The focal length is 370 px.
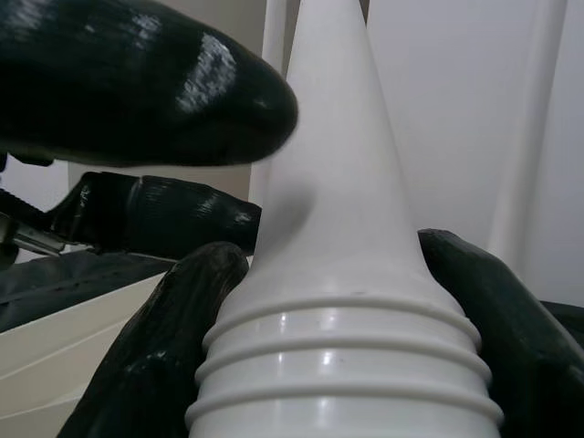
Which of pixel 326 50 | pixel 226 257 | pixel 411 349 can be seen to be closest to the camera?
pixel 411 349

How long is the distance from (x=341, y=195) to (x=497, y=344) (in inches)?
1.45

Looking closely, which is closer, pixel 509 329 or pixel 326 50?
pixel 509 329

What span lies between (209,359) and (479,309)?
47 millimetres

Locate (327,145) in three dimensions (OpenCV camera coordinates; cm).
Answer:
(0.7, -1.5, 8.0)

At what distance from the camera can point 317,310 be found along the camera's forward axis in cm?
5.7

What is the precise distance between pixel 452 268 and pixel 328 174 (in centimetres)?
3.1

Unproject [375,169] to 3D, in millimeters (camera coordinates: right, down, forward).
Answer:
(18, -10, 79)

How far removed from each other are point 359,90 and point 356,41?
0.028m

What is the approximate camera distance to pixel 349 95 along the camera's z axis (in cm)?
9.2

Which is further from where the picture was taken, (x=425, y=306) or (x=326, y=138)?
(x=326, y=138)

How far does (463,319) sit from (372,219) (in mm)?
23

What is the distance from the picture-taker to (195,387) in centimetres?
6.1

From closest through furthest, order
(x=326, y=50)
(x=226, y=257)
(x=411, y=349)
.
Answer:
(x=411, y=349) < (x=226, y=257) < (x=326, y=50)

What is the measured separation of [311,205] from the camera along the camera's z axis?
0.072 metres

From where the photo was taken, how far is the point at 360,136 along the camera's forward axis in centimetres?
8.3

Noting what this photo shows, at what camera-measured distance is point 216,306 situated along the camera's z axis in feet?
0.229

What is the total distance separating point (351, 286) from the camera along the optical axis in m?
0.058

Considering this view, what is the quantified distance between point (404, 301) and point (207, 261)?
3.9cm

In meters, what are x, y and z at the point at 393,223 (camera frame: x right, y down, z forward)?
(0.020, 0.002, 0.072)

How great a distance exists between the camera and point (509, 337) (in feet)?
0.193

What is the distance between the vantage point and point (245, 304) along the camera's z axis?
0.062m

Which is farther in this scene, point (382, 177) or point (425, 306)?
point (382, 177)
